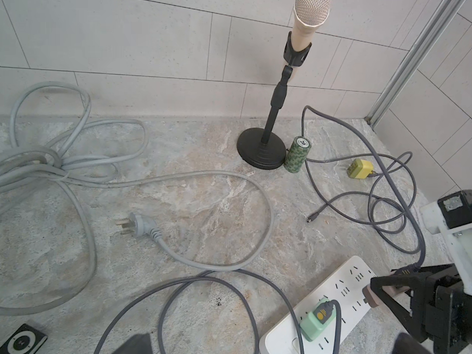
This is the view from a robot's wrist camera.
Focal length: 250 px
The arm's lateral step to align the jaws with the green charger at pixel (x=322, y=315) is 6.2 centimetres to the right.
Aligning the TCP with the white power strip at pixel (x=342, y=285) requires a shift to the right.
For the fingertips to be even with the white power strip at pixel (x=342, y=285), the arm must advance 23.6 centimetres.
The fingertips would draw even with the green charger at pixel (x=322, y=315) after a forward move of 14.6 centimetres.
